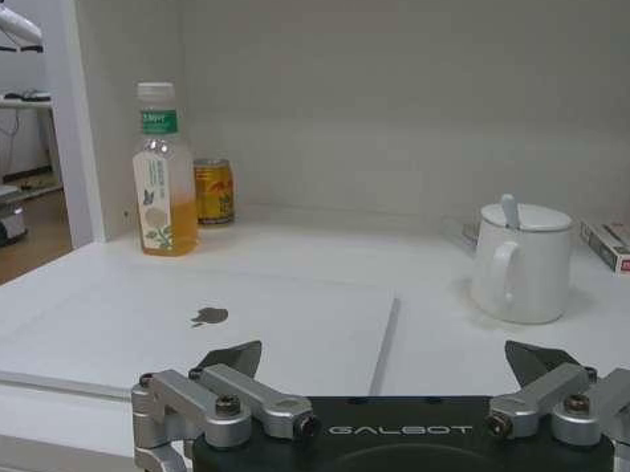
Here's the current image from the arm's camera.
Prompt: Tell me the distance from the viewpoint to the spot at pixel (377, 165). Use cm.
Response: 80.4cm

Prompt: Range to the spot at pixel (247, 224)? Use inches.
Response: 30.2in

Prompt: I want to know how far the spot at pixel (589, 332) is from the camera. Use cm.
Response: 45.5cm

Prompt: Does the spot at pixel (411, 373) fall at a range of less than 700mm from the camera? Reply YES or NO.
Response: YES

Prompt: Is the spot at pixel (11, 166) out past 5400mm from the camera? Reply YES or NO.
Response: NO

